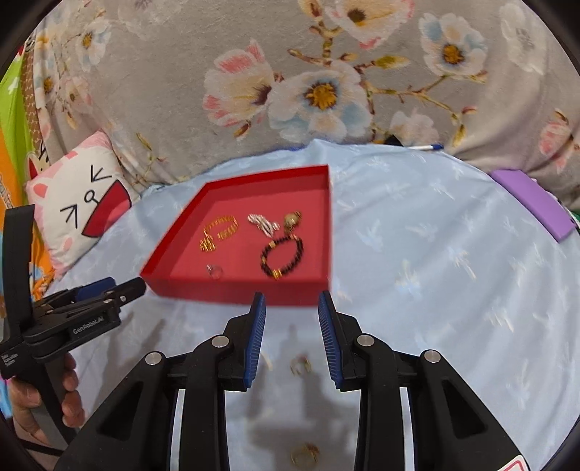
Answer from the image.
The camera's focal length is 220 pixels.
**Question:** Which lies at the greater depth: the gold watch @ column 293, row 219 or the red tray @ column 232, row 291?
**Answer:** The gold watch

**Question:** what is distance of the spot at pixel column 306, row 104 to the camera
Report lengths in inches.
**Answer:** Around 16.1 inches

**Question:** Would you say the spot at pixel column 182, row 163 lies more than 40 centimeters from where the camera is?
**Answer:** Yes

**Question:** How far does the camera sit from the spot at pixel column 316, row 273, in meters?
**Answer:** Around 0.262 meters

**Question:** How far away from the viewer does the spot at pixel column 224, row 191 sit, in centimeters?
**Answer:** Around 42.3 centimeters

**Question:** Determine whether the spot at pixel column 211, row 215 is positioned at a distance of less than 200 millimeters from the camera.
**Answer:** No

